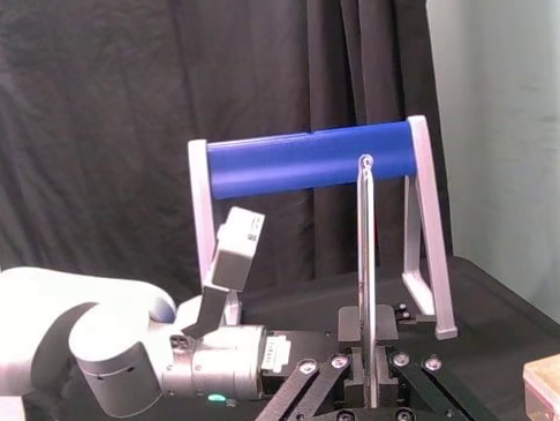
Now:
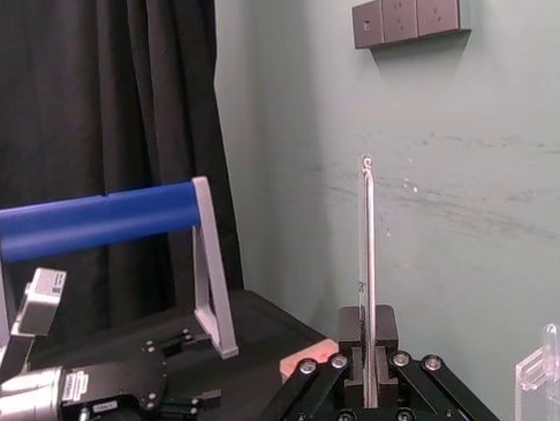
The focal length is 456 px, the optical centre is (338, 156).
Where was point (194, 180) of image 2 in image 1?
[410, 119]
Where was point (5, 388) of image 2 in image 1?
[205, 341]
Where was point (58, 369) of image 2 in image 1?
[258, 328]
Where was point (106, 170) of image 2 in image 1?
[313, 115]
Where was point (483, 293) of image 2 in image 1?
out of view
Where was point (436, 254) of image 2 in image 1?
out of view
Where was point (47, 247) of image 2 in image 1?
[254, 186]
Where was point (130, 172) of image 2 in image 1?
[336, 120]
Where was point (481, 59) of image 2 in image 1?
out of view
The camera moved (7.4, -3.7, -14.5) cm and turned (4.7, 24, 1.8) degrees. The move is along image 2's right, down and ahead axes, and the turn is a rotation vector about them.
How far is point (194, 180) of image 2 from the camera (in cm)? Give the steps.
In image 1: (410, 119)
Lens distortion: small
Corrected for the turn = (410, 119) rotated by (-4.7, -24, -1.8) degrees = (215, 157)
Disparity in y = 157 - 180 = -23 px
Pixels from centre = 157 - 156 = 1 px
Depth = (focal length * move down - pixels from centre * move ahead) / disparity = (456 * (-3.7) - 1 * (-14.5)) / (-23) = (-1687.2 - (-14.5)) / (-23) = -1672.7 / (-23) = 72.7 cm
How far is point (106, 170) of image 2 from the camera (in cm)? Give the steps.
In image 1: (313, 115)
Lens distortion: small
Corrected for the turn = (313, 115) rotated by (-4.7, -24, -1.8) degrees = (104, 155)
Disparity in y = 155 - 170 = -15 px
Pixels from centre = 155 - 156 = -1 px
Depth = (focal length * move down - pixels from centre * move ahead) / disparity = (456 * (-3.7) - (-1) * (-14.5)) / (-15) = (-1687.2 - 14.5) / (-15) = -1701.7 / (-15) = 113.4 cm
